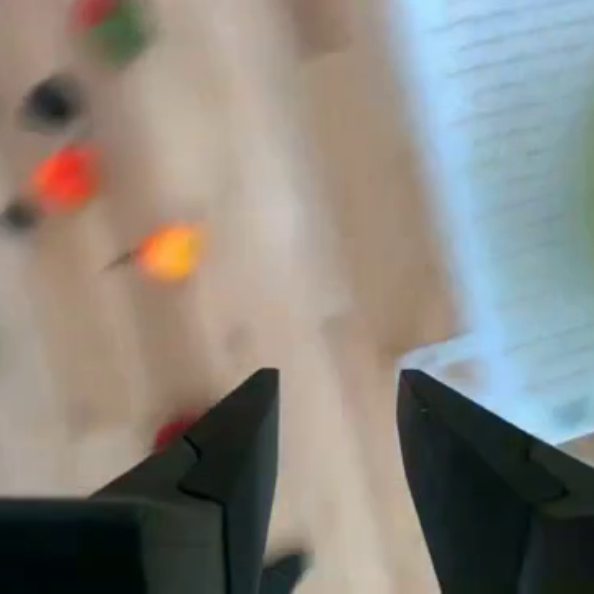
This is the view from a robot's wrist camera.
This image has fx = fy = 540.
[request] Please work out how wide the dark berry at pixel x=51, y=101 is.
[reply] 0.029 meters.
